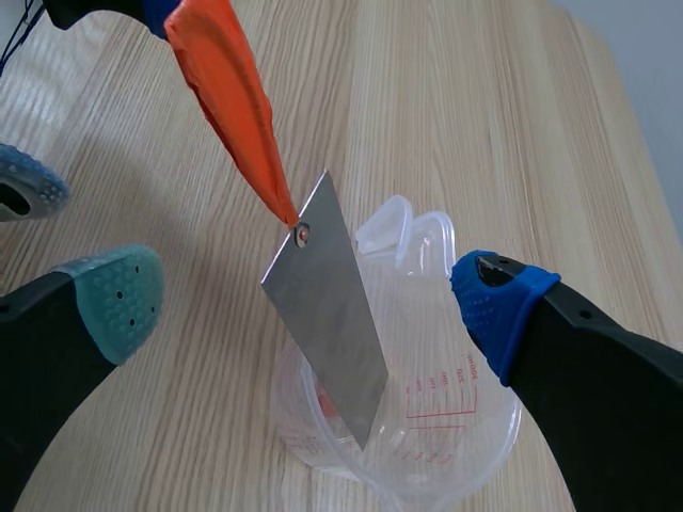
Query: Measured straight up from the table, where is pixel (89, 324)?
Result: 12.0 cm.
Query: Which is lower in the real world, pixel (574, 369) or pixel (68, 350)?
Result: Pixel (68, 350).
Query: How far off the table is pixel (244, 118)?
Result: 15.3 cm.
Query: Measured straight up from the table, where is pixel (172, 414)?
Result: 0.0 cm.
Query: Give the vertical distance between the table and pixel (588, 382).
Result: 16.7 cm.
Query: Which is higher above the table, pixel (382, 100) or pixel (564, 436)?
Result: Pixel (564, 436).
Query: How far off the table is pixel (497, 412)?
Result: 8.3 cm.
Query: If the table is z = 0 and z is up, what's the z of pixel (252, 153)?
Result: 14.7 cm.
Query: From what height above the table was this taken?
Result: 22.3 cm.
